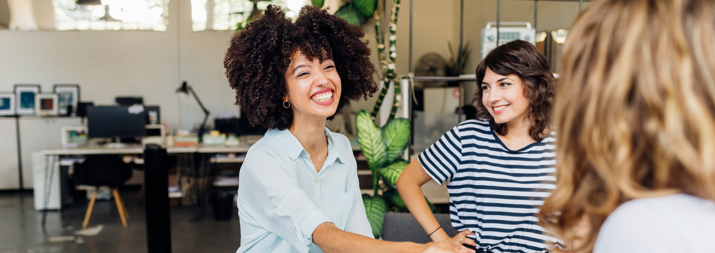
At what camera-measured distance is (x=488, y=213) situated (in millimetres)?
1341

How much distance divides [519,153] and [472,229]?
0.98 feet

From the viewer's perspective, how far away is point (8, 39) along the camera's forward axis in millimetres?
6188

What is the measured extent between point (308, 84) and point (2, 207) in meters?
5.92

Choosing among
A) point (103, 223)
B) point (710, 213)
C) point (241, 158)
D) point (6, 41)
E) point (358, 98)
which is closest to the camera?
point (710, 213)

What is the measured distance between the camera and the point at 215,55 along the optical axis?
6641 millimetres

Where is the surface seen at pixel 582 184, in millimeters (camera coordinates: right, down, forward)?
(268, 69, 498)

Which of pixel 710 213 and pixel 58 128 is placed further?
pixel 58 128

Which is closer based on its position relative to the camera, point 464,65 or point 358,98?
point 358,98

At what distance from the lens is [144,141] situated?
17.0ft

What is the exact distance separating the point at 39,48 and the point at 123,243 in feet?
14.0

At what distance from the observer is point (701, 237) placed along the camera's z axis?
1.35 feet

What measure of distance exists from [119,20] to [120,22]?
22mm

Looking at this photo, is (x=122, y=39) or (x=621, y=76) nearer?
(x=621, y=76)

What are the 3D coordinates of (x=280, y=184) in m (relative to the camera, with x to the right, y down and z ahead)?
(-0.19, 0.14, 1.00)

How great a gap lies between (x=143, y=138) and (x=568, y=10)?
5.09m

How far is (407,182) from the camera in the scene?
1556mm

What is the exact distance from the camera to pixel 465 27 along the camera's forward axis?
6.79 meters

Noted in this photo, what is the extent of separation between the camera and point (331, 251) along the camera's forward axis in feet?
3.00

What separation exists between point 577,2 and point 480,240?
3.52 m

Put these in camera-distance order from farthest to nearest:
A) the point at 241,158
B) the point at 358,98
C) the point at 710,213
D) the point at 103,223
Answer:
the point at 241,158, the point at 103,223, the point at 358,98, the point at 710,213

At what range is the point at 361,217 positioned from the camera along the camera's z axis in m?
1.26

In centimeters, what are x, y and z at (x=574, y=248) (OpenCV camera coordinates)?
(28, 16, 53)
